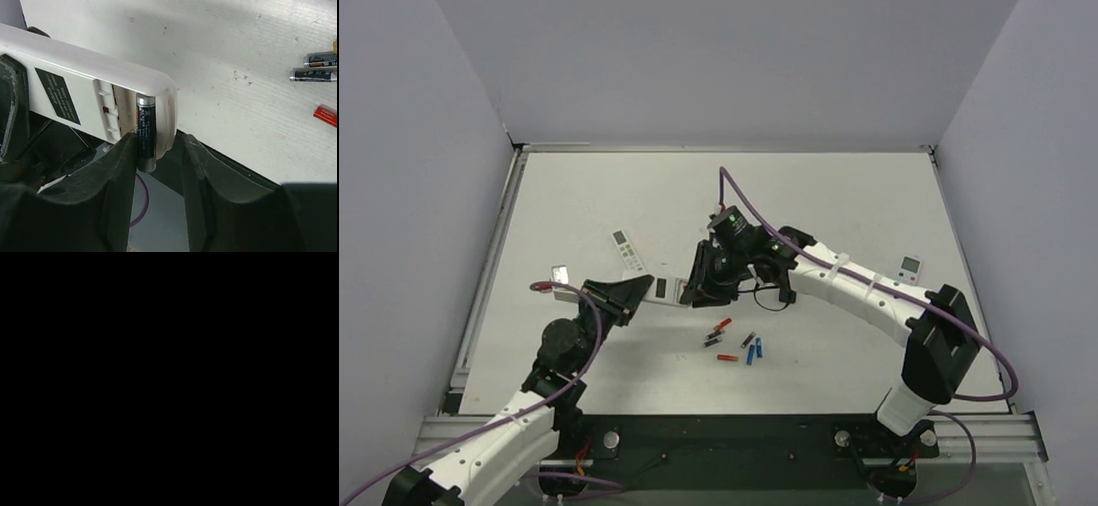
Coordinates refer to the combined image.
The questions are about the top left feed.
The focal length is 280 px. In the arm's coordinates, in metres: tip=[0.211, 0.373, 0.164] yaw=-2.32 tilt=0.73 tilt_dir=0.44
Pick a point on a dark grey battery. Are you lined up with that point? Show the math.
Dark grey battery: at (145, 130)
Spot straight below the gripper: (272, 44)
Error right in the image ≈ 0.004 m
Error up in the image ≈ 0.018 m (as if seen from straight overhead; perspective puts the point's pixel below the landing spot)
Image right, in the arm's axes = (cos(yaw), sin(yaw)) = (cos(-2.32), sin(-2.32)) = (-0.681, -0.732)
Image up, in the arm's axes = (-sin(yaw), cos(yaw)) = (0.732, -0.681)
Move = error right · image right + error up · image up = 0.004 · (-0.681, -0.732) + 0.018 · (0.732, -0.681) = (0.010, -0.015) m
Target = tip + move = (0.211, 0.373) + (0.010, -0.015) = (0.221, 0.358) m
Distance to move = √(0.010² + (-0.015)²) = 0.018 m
Lined up (within 0.02 m)? 0.018 < 0.02, so yes
